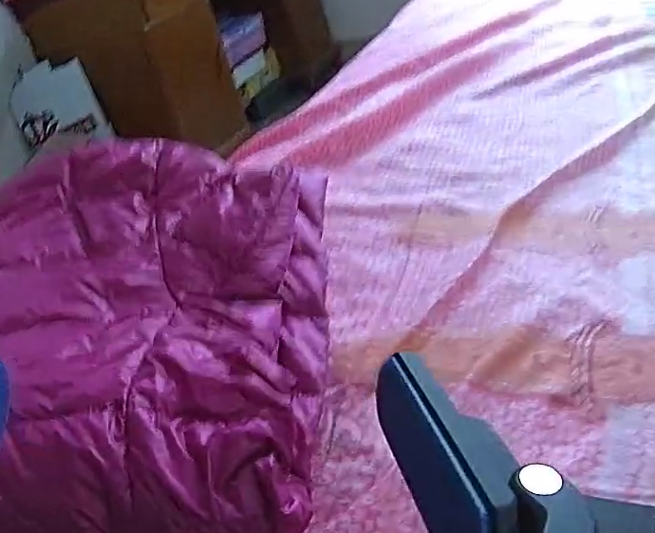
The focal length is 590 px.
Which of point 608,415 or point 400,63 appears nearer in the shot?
point 608,415

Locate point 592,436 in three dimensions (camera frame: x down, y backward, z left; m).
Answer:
(0.075, -0.231, -0.119)

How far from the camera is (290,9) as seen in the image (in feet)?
7.209

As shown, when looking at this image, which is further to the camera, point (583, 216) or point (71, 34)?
point (71, 34)

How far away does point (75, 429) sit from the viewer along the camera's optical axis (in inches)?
8.13

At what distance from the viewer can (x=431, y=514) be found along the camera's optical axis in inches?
3.69

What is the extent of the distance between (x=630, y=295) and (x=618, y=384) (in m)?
0.059

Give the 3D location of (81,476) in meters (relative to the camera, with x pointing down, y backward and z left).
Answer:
(0.081, -0.197, 0.087)

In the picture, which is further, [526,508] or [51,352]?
[51,352]

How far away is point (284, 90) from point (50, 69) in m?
0.969

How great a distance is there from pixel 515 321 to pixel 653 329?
0.250 ft

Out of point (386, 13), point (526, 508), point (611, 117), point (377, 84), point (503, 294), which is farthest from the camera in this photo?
point (386, 13)

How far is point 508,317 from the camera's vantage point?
297mm

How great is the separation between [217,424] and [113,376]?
0.162ft

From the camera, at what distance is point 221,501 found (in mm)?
202

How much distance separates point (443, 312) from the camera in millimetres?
312

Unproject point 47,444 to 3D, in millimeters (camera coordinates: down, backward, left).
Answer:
(71, -200, 103)

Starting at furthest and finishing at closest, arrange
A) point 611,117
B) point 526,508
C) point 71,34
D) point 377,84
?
point 71,34, point 377,84, point 611,117, point 526,508

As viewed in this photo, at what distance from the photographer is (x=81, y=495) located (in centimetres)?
19.5

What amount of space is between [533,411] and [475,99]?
0.322 m

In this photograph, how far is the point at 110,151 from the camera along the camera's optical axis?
417 millimetres

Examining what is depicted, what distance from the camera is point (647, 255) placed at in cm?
30.4

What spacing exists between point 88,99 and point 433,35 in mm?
1485
